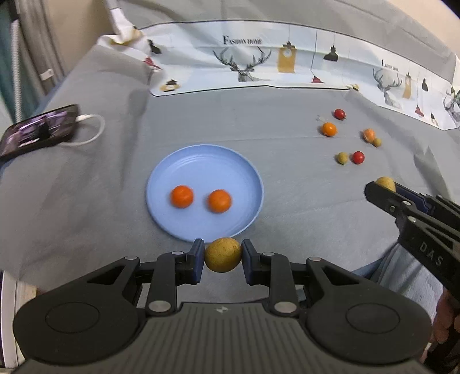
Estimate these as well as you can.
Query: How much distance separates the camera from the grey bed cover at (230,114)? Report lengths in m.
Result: Around 0.508 m.
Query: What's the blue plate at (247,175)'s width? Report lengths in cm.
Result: That'd be about 20.0 cm.
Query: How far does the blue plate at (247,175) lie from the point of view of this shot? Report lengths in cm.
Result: The depth is 39.1 cm.
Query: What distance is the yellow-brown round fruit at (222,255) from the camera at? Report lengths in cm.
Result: It's roughly 12.9 cm from the lens.
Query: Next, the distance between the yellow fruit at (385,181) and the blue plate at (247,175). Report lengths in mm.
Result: ~256 mm
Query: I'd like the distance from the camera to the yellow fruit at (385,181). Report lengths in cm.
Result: About 16.1 cm.
